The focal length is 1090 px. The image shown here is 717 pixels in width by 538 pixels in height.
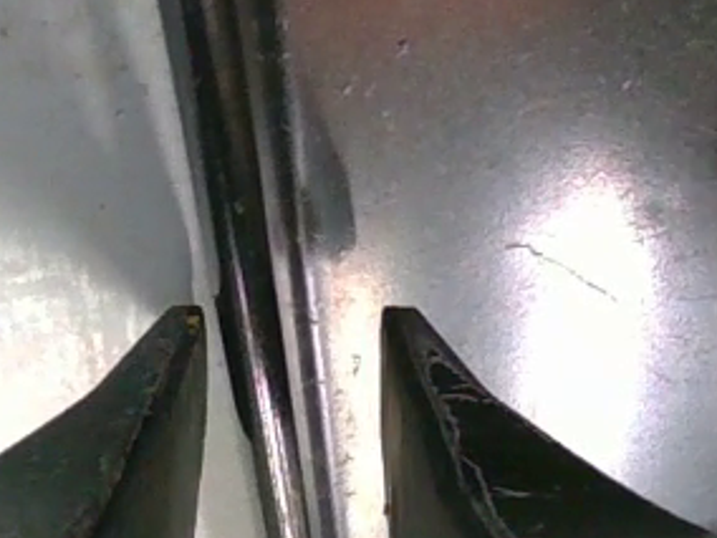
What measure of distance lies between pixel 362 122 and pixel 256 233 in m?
0.021

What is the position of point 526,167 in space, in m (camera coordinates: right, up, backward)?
(0.024, 0.015, -0.159)

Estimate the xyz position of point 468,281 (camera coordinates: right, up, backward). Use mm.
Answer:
(17, -2, -170)

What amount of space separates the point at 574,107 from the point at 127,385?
0.078 meters

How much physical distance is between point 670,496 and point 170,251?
0.424 feet

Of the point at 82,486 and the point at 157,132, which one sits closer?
the point at 82,486

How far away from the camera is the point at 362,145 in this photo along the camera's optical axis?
14.6cm

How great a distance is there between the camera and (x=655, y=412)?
0.208 m

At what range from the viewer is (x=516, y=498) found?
84mm

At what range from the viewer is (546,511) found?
8.1 centimetres

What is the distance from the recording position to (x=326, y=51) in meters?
0.135

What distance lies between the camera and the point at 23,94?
12.5cm

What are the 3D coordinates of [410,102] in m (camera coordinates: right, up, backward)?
(0.007, 0.022, -0.145)

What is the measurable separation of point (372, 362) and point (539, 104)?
0.049m

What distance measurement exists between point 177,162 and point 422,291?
0.154 feet

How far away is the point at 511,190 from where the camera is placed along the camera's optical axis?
161 mm

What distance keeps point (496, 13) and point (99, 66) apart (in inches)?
2.03

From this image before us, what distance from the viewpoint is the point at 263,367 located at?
15.9 centimetres

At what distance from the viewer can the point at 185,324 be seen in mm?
133
